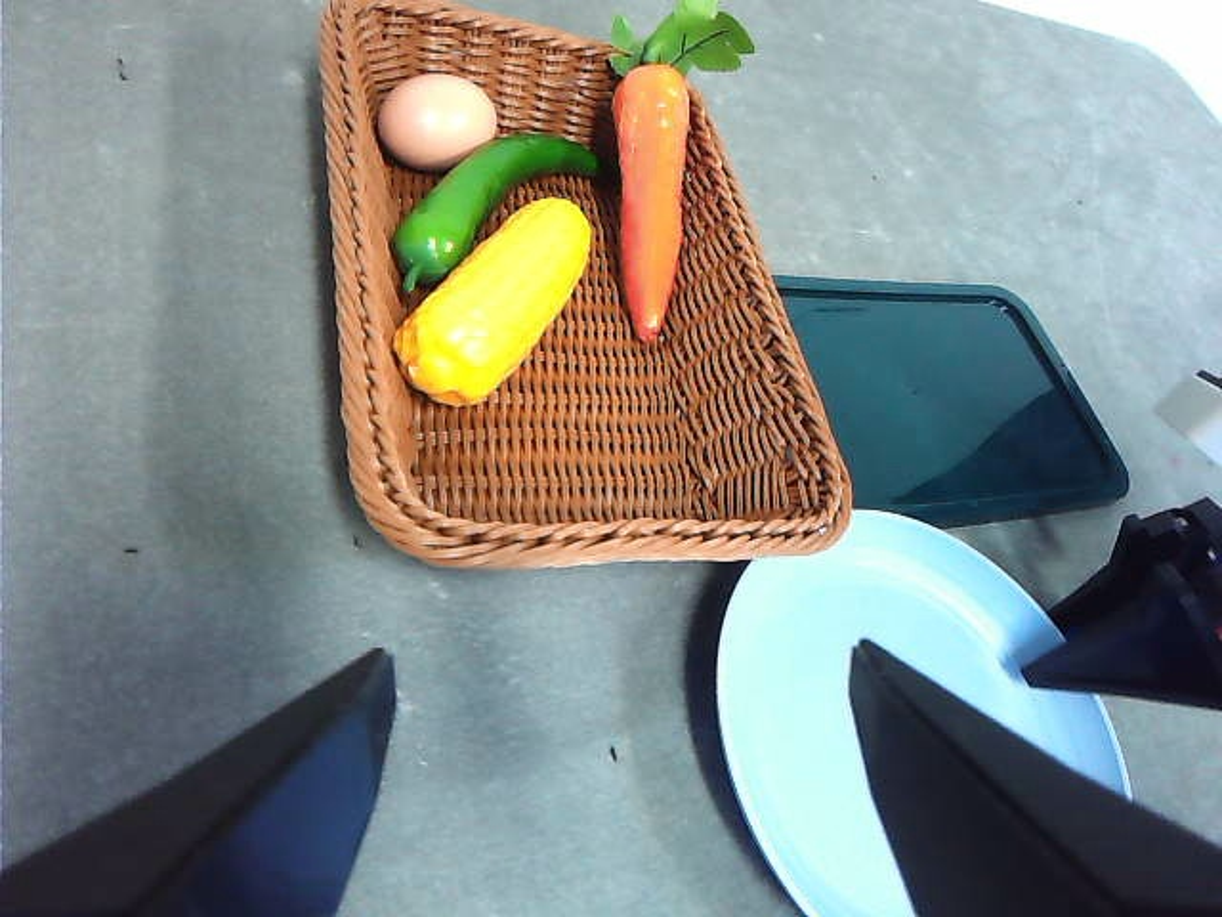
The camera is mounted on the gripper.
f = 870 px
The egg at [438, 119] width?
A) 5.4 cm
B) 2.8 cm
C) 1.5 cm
A
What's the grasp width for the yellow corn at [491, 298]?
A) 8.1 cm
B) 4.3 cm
B
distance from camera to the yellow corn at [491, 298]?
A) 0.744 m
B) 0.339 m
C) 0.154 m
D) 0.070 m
B
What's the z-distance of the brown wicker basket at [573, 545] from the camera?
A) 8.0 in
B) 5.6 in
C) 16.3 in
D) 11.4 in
D
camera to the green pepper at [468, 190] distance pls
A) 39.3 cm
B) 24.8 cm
A
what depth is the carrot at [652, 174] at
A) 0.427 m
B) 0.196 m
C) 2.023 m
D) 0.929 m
A
